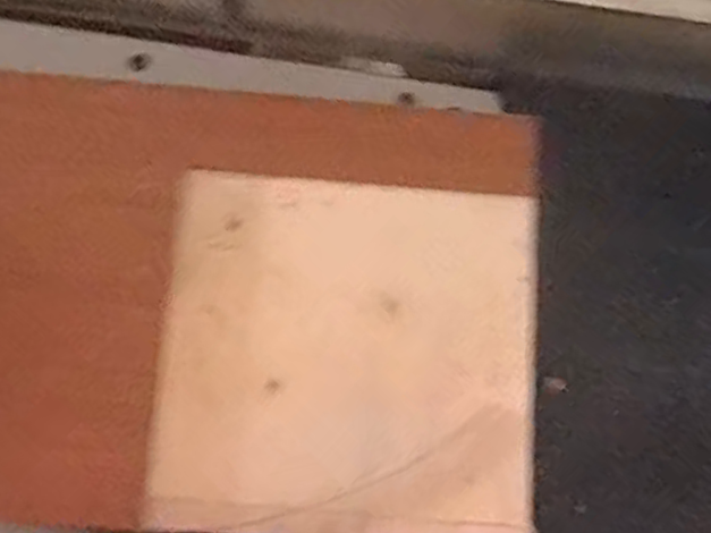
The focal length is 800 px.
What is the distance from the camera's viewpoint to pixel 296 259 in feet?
1.595

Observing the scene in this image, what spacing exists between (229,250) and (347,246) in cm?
7.2

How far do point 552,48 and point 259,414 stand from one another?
0.310 m

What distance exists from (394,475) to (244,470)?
86mm

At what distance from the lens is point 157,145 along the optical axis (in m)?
0.474

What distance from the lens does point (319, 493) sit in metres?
0.462

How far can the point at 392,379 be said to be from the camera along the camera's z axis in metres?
0.479

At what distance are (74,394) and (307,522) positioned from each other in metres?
0.156

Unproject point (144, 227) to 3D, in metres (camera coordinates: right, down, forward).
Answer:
(-0.128, -0.024, 0.473)

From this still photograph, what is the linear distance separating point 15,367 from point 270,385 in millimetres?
154

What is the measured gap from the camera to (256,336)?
1.568 ft

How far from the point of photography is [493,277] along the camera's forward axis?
19.51 inches

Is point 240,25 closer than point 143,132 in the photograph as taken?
No

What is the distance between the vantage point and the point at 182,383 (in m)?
0.466

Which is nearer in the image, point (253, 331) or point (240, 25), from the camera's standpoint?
point (253, 331)

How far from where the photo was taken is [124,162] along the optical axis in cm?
47.3

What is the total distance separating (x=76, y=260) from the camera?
47.1 centimetres

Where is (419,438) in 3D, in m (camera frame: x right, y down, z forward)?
(0.036, 0.099, 0.471)

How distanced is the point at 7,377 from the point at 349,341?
207 millimetres

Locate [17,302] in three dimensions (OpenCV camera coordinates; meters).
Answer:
(-0.205, 0.022, 0.469)
